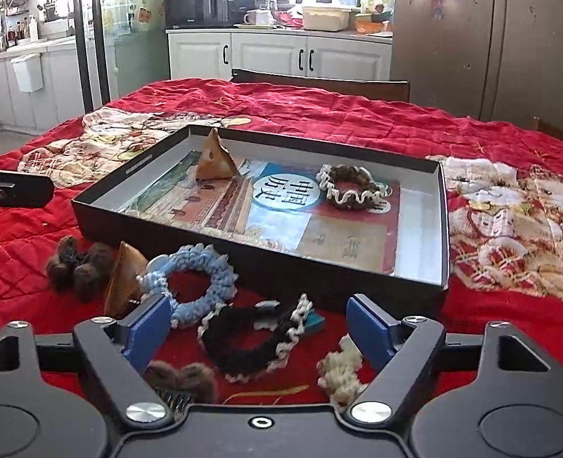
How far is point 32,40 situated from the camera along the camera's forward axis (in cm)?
276.3

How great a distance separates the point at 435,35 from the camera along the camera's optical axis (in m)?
1.26

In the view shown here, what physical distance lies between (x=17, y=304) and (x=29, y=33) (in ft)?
12.71

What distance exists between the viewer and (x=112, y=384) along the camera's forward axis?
0.06 meters

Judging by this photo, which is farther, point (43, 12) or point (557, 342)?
point (43, 12)

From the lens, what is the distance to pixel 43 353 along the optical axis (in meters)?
0.07

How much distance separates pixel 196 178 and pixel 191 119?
0.840 ft

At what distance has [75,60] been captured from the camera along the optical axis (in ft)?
7.07

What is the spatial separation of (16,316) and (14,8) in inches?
163.12

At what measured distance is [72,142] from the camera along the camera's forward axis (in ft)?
1.77

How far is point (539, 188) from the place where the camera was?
0.43 m

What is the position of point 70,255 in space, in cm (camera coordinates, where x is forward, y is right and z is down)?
(27.5, -16.8, 2.3)

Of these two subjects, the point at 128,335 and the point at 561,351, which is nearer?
the point at 128,335

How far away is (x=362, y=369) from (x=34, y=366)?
198mm

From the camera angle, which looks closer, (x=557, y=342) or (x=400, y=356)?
(x=400, y=356)

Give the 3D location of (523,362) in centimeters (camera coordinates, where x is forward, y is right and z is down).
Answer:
(7.3, 5.6, 3.2)

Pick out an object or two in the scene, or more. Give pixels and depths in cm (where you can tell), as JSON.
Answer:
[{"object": "black box", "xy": [437, 238]}, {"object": "book", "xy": [262, 212], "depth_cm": 37.0}, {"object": "paper pyramid", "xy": [215, 163], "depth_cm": 40.6}, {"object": "brown-white scrunchie", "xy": [352, 187]}, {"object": "blue scrunchie", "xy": [193, 276], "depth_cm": 28.8}]

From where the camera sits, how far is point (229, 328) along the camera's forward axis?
236mm
